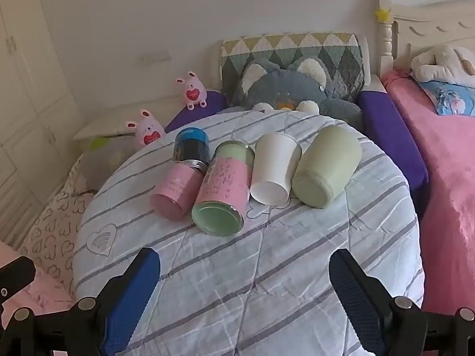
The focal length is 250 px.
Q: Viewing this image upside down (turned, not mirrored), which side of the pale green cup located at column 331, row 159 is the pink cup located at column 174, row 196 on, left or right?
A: right
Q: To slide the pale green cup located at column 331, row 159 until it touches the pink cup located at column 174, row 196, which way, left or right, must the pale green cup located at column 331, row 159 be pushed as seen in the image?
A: left
